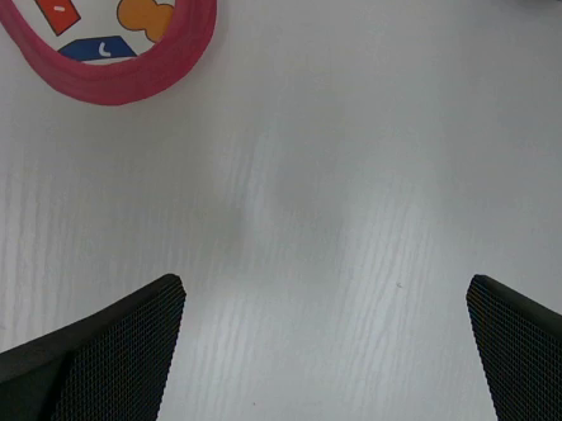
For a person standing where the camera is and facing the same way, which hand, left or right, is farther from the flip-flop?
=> right
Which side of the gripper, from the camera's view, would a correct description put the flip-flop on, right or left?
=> left
